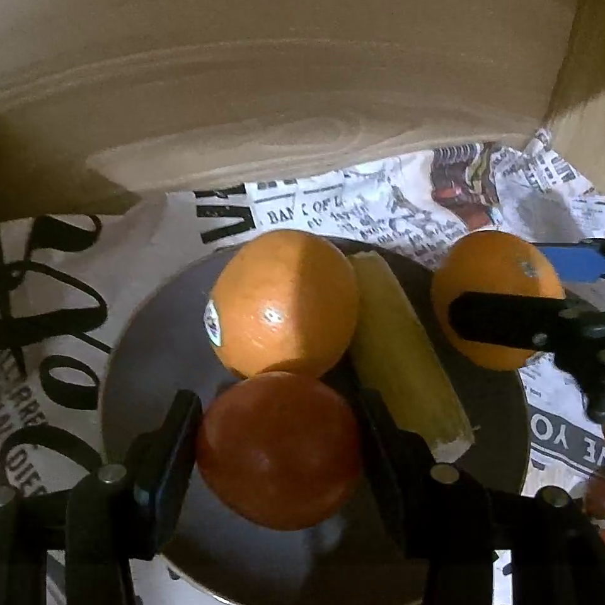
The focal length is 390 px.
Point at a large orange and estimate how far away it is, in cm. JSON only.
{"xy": [492, 264], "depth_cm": 13.6}
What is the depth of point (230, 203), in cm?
25.4
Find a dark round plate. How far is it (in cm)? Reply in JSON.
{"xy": [255, 581], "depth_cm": 10.9}
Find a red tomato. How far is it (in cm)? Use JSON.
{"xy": [280, 452], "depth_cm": 9.2}
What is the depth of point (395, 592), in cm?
10.5
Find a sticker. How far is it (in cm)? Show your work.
Pixel: (213, 322)
Edges: (206, 302), (217, 346)
Apparent size = sqrt((217 - 206)^2 + (346 - 302)^2) = 45 px
True size ≈ 1.8 cm
Depth = focal length * true size / apparent size = 390 * 1.8 / 45 = 15.6 cm
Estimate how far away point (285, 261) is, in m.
0.140
